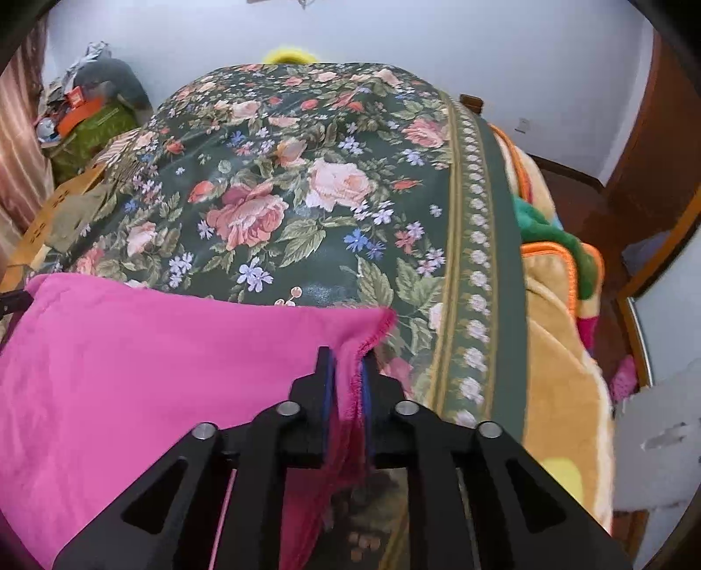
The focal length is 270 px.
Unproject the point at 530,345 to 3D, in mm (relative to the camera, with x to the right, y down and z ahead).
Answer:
(125, 37, 147)

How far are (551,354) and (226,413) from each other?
0.204 meters

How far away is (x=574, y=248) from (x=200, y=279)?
12.45 inches

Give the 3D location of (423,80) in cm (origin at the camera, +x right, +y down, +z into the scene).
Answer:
(13.7, -36.0, 34.8)

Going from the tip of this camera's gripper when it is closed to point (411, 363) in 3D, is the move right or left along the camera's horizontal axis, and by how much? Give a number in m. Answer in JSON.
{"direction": "right", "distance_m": 0.036}

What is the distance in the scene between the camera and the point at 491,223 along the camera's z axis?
0.189 m

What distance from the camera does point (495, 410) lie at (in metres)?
0.121

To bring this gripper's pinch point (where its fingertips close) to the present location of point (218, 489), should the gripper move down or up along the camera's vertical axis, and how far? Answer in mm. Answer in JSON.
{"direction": "down", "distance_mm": 20}

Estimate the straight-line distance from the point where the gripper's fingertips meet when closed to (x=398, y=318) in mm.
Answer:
45

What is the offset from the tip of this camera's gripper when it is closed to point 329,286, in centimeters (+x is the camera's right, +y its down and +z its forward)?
(-0.9, -3.9, 3.1)

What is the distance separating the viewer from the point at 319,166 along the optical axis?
212 millimetres

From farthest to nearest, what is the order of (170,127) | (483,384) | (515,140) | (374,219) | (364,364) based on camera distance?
(515,140) → (170,127) → (374,219) → (483,384) → (364,364)

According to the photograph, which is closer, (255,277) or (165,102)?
(255,277)

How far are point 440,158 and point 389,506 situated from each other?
0.912 ft

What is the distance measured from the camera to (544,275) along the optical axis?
7.05 inches

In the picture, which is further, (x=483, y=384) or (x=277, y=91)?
(x=277, y=91)

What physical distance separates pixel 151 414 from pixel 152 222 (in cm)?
16.8

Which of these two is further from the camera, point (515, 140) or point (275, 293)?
point (515, 140)

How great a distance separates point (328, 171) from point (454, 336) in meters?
0.161

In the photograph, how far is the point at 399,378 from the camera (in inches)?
5.31

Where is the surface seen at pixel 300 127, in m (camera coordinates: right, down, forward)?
(-0.050, -0.191, 0.275)

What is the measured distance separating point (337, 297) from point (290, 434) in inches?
3.77

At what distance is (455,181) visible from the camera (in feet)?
0.699

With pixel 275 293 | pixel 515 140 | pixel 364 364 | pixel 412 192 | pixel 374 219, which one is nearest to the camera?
pixel 364 364

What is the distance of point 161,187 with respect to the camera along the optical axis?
0.215m

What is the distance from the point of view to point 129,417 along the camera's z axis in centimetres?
10.7

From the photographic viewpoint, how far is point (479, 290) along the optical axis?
16.1 centimetres
